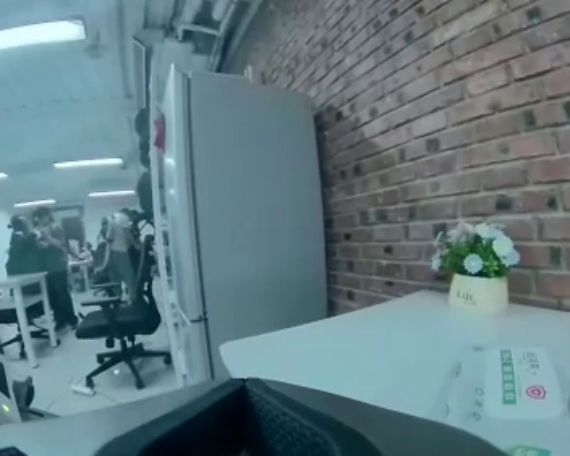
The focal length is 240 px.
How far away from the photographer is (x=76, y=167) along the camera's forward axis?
117.87 inches

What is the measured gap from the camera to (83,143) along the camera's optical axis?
3.05 m

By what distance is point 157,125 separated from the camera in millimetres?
848

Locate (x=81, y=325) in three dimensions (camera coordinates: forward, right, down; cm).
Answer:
(114.1, -126.4, 59.2)

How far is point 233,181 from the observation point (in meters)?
0.77

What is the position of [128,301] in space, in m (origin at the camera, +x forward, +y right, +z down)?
(1.415, -1.065, 0.491)

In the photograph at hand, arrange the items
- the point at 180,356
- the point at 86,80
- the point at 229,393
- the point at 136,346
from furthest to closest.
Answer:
the point at 86,80
the point at 136,346
the point at 180,356
the point at 229,393

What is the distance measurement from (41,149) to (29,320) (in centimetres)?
294.2

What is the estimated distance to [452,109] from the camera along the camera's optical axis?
56.0cm

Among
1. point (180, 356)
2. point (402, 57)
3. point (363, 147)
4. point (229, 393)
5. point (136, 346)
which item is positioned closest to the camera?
point (229, 393)

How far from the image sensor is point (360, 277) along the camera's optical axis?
879 millimetres

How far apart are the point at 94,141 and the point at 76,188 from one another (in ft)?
2.63

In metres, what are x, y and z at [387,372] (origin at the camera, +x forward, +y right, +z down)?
(0.273, 0.137, 0.181)

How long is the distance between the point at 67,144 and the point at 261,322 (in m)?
4.27

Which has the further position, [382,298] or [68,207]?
[68,207]

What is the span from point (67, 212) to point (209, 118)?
3.73m

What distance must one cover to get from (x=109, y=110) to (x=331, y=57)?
3.06m

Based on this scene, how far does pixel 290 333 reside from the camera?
0.42 meters

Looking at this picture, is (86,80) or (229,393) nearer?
(229,393)

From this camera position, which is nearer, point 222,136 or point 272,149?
point 222,136

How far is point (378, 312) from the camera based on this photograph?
501 millimetres

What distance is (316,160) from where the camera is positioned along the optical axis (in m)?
0.94

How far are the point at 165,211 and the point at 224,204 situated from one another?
0.44 metres
